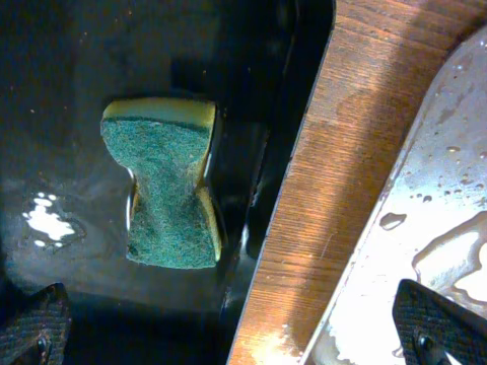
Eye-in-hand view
Fingertips to the sponge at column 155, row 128: how far?
Options: 90 millimeters | 164 millimeters
90 millimeters
